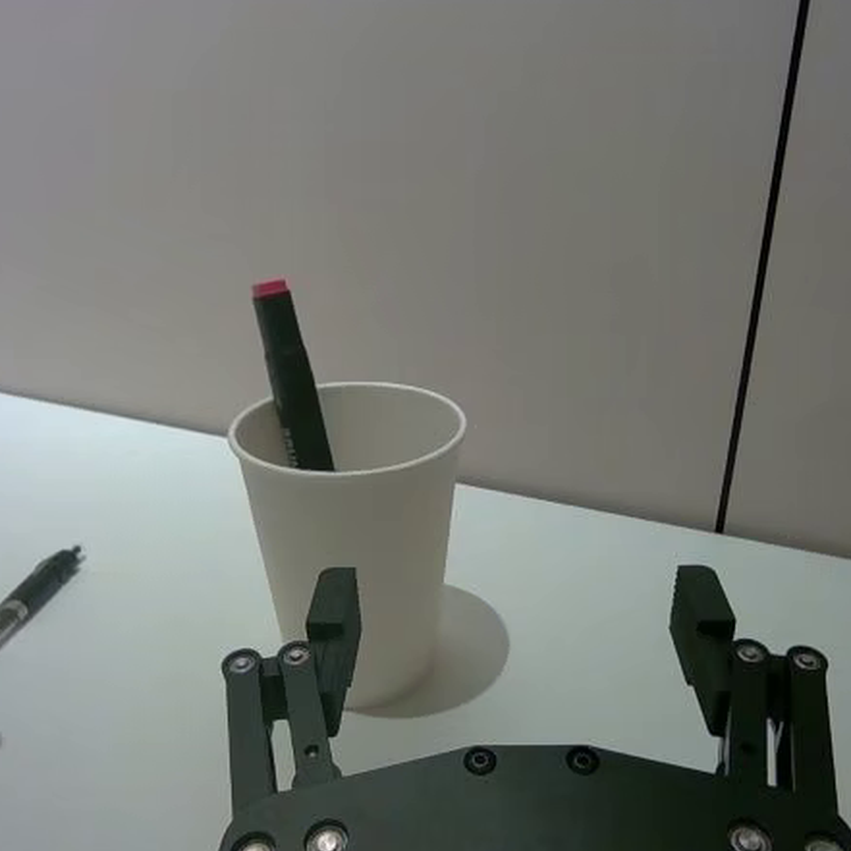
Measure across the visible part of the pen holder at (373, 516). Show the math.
Physical size ≈ 12.8 cm
Edges: (335, 385), (416, 685)
Size in pixels = √((416 - 335)² + (685 - 385)²) = 311 px
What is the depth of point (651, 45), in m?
0.35
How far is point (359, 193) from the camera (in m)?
0.44
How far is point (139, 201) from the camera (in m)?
0.49
